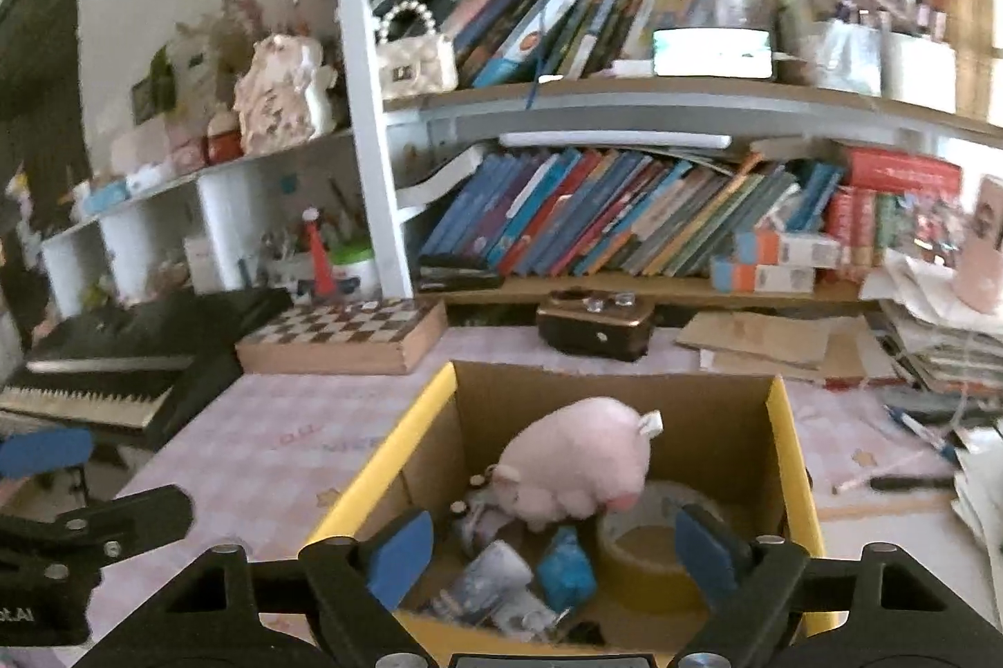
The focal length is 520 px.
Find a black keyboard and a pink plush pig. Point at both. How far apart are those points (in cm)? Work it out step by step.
Black keyboard: pixel (132, 356), depth ≈ 68.8 cm
Pink plush pig: pixel (578, 463), depth ≈ 31.1 cm
Gap in the image plane ≈ 77.2 cm
Depth gap = 68.8 − 31.1 = 37.7 cm
Total distance = √(gap in the image plane² + depth gap²) = √(77.2² + 37.7²) = 85.9 cm
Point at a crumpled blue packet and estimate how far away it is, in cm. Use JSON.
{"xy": [567, 570], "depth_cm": 31.4}
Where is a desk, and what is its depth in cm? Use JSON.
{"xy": [277, 446], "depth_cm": 50.8}
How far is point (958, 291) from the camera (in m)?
0.50
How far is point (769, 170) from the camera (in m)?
0.65
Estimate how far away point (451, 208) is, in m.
0.75
